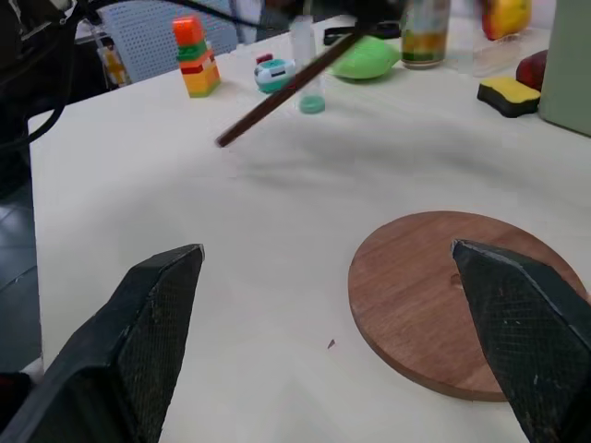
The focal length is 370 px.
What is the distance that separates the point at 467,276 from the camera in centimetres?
9.6

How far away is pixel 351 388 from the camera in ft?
0.68

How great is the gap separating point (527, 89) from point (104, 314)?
0.48 meters

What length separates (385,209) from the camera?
0.32 meters

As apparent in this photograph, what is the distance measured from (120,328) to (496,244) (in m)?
0.26

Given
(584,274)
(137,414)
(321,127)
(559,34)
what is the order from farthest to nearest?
(321,127) > (559,34) > (584,274) > (137,414)

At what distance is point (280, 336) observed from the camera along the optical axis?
23.9 cm

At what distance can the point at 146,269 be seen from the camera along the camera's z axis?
0.258 ft

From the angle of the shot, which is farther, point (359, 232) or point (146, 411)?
point (359, 232)

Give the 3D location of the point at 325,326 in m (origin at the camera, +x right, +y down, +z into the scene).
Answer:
(0.024, 0.071, 0.240)

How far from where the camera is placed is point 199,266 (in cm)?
10.3

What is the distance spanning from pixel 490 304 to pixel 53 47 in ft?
1.03

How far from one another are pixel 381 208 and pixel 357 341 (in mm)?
130

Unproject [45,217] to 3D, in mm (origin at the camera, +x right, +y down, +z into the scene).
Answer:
(-269, -2, 402)

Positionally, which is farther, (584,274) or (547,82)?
(547,82)

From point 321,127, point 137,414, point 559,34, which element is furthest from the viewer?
point 321,127

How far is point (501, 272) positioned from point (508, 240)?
204mm

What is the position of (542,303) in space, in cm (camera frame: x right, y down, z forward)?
(4.7, 1.6, 6.7)

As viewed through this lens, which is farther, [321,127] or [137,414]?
[321,127]

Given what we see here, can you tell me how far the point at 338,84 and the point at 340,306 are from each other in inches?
15.51

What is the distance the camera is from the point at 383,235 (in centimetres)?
27.5

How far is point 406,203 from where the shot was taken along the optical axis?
1.039ft

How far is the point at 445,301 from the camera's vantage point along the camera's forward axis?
0.23 meters
